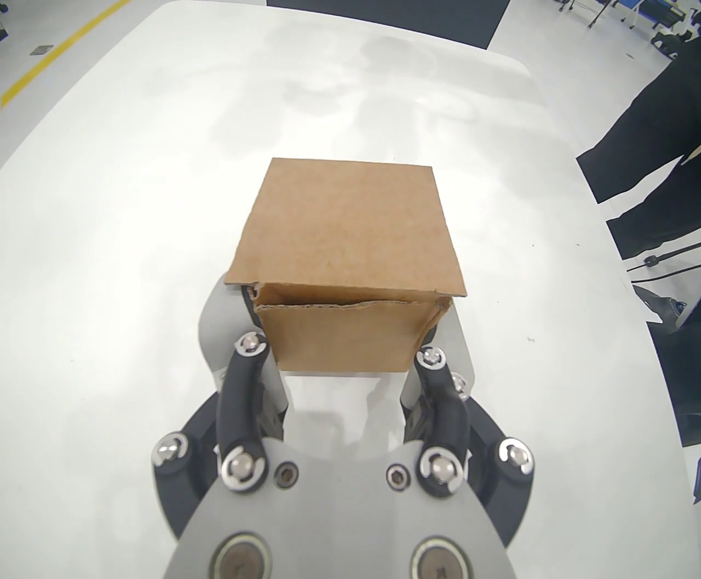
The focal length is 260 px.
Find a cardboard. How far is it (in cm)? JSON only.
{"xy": [346, 254], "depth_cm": 10.0}
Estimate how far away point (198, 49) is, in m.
0.301
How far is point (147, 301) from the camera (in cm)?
17.0
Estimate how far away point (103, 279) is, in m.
0.171
